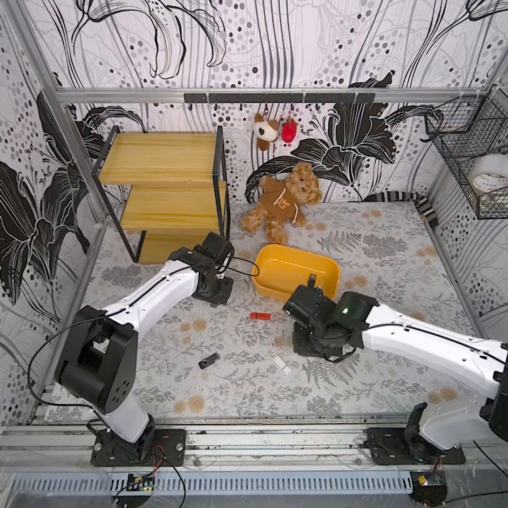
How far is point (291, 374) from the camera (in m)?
0.855
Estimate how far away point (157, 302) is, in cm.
53.4
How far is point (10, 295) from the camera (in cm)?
80.4
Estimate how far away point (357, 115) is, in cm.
101.8
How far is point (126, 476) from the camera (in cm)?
72.8
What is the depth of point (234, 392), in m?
0.831
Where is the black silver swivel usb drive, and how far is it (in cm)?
(214, 357), 88.2 cm
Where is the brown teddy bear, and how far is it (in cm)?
(284, 203), 112.2 cm
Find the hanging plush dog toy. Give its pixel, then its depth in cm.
(266, 132), 96.2 cm
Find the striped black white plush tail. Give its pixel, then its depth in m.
(425, 205), 1.229 m
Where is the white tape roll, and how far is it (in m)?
(493, 171), 0.729 m
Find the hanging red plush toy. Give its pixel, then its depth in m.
(289, 129), 0.960 m
